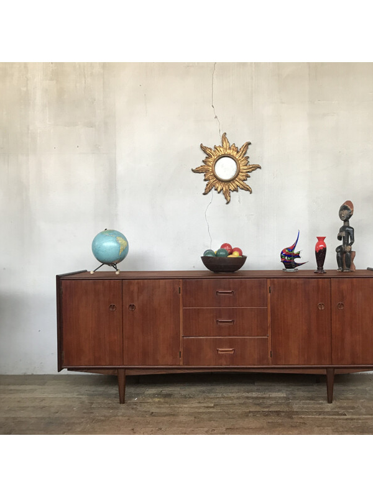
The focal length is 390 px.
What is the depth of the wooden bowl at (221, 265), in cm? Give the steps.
Opposite edges: (201, 259), (246, 258)
Real size ≈ 36.4 cm
Apparent size = √((246 − 201)² + (259 − 258)²) = 45 px
Distance from the camera = focal length × real size / apparent size = 390 × 36.4 / 45 = 315.5 cm
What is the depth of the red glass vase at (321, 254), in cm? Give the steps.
Opposite edges: (320, 236), (320, 273)
Real size ≈ 29.6 cm
Apparent size = 273 − 236 = 37 px
Distance from the camera = focal length × real size / apparent size = 390 × 29.6 / 37 = 312.0 cm
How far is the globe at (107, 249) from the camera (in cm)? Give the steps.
Opposite edges: (91, 247), (128, 247)
Real size ≈ 29.9 cm
Apparent size = 128 − 91 = 37 px
Distance from the camera = focal length × real size / apparent size = 390 × 29.9 / 37 = 315.2 cm
